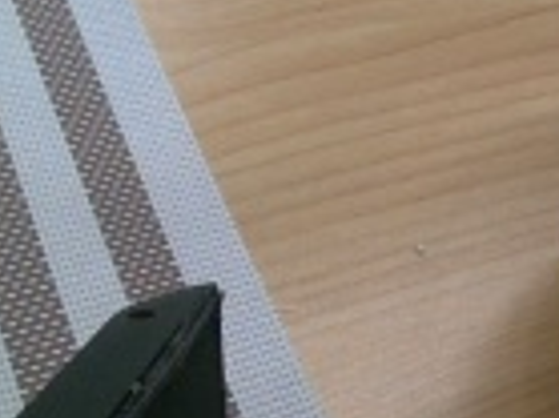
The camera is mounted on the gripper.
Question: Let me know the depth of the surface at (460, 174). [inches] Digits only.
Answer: 8.1

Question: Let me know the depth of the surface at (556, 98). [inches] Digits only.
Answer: 8.9

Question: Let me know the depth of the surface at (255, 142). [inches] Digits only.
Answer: 8.0

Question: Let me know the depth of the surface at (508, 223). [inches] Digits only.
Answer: 7.9

